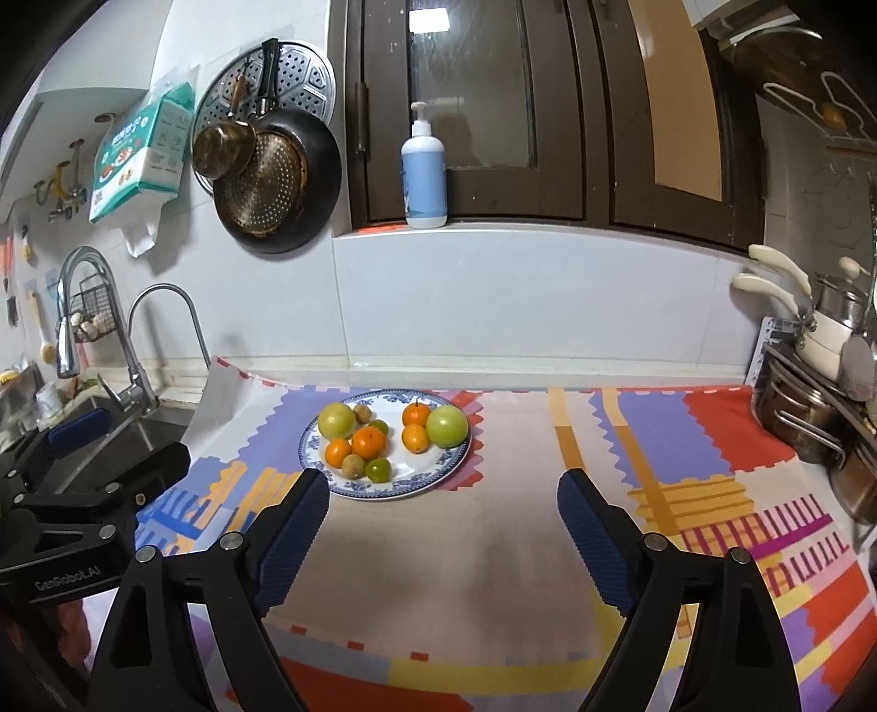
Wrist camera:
teleop here, will the green apple located at 445,424 fit between the pads at 60 millimeters open? Return JSON.
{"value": true}

How far back from the lens is the green apple located at 445,424 (millimetres)? Return JSON.
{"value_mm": 380}

Looking at this photo, what's the depth of the blue-and-white plate (millimetres)? Return JSON.
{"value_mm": 361}

Roughly how far is the green apple located at 445,424 from the blue-and-white plate located at 415,473 in the actual scene (millimetres)? Return JSON.
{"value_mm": 65}

